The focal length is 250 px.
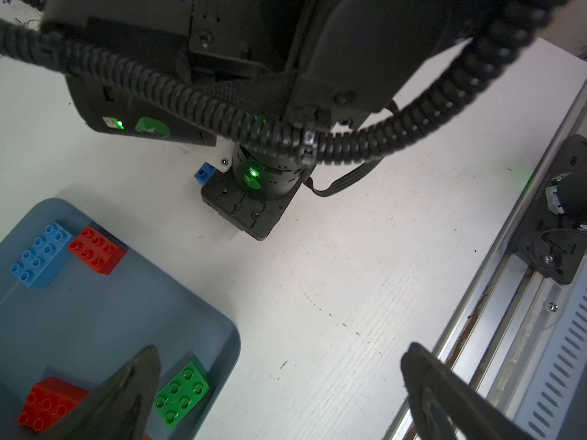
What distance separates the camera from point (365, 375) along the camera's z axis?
10.68 inches

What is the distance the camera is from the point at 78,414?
0.202 ft

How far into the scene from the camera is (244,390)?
260 mm

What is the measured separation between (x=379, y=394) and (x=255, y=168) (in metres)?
0.258

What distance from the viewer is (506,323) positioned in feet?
0.973

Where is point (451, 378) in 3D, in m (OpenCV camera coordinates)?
(0.048, 0.045, 0.077)

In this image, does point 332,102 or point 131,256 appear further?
point 131,256

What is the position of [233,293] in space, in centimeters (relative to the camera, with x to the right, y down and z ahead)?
(-7.0, 8.0, 28.5)

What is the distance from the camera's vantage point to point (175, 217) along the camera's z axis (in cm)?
30.5

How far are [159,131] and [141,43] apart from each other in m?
0.036

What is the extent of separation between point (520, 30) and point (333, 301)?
270 millimetres

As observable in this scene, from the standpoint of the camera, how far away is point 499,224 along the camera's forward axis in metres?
0.327

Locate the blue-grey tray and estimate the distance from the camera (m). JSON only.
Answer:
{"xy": [88, 323], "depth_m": 0.266}

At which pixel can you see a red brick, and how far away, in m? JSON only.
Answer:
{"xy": [97, 249], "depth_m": 0.269}

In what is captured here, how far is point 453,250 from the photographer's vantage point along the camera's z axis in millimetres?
314

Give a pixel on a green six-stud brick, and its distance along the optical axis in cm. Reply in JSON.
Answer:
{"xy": [183, 396], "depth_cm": 23.5}

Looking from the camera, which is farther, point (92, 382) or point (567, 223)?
point (567, 223)

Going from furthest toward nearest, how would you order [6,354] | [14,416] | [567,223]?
1. [567,223]
2. [6,354]
3. [14,416]

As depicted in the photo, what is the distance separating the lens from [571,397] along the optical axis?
27.6 centimetres

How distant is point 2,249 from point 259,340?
11.31 inches
